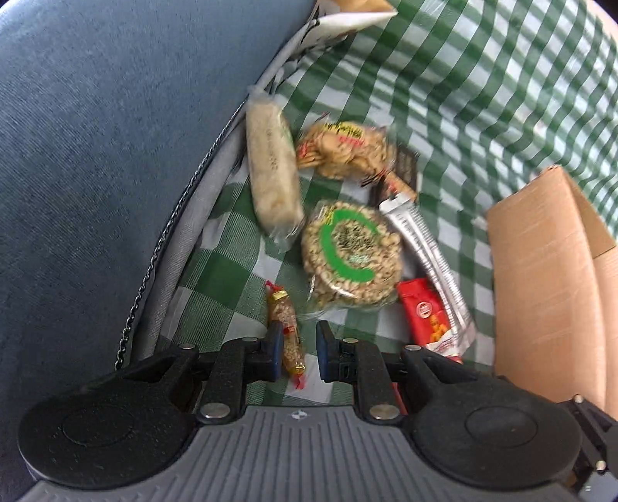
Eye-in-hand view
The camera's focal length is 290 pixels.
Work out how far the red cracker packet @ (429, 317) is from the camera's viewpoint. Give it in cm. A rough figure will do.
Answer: 20
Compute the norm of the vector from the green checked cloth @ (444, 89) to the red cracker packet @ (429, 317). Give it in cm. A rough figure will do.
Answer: 39
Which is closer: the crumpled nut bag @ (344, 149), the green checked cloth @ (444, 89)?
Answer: crumpled nut bag
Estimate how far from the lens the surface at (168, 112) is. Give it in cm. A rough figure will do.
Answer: 10
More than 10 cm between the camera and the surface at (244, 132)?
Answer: yes
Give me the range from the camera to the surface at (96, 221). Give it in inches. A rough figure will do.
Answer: 3
